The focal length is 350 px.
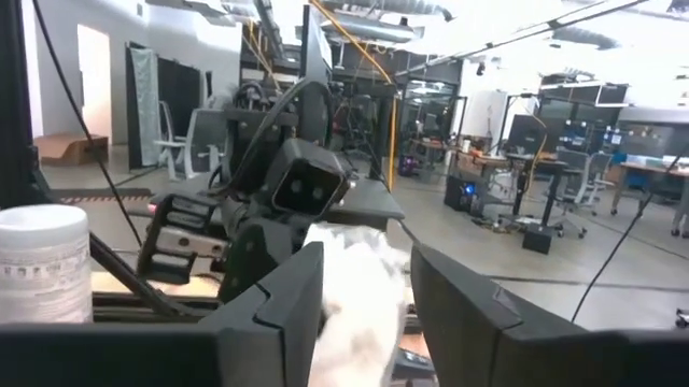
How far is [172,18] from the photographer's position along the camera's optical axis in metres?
5.11

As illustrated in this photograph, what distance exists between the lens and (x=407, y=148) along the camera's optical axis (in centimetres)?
645.6

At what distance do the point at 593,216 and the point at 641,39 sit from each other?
262.0 centimetres

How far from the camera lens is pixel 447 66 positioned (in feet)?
19.05

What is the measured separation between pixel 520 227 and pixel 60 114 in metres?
6.45

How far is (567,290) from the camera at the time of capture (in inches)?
119.90

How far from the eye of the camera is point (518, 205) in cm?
483.4

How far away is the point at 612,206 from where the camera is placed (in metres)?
5.64

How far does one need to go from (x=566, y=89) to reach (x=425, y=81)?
7.035ft

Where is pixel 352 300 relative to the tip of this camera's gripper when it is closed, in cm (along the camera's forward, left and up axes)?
(4.8, 0.6, -2.9)

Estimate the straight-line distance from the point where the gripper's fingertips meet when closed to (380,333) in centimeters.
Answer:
5.9

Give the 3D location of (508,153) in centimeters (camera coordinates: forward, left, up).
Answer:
(456.3, -219.9, 55.6)

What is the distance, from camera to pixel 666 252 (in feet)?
14.52

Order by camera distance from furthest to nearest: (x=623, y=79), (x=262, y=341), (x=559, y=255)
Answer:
1. (x=623, y=79)
2. (x=559, y=255)
3. (x=262, y=341)

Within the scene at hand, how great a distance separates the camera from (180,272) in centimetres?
22.5

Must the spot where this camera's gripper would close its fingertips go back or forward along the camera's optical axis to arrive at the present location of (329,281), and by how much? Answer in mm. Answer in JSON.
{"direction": "forward", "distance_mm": 55}

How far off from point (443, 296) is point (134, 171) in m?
5.23

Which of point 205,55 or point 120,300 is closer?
point 120,300

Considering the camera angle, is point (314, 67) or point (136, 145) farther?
point (136, 145)

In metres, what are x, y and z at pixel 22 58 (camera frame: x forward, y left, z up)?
(0.496, 0.458, 0.197)

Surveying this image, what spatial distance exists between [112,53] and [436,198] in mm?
5340

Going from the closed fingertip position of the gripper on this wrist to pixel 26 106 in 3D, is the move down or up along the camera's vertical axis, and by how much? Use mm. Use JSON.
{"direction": "up", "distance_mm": 149}

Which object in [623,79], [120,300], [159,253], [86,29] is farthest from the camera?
[623,79]

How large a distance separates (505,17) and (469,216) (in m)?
2.70

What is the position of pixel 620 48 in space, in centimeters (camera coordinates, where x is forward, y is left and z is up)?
(500.6, -405.3, 212.9)

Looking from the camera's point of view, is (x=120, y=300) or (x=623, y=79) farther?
(x=623, y=79)

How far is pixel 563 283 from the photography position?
10.442 feet
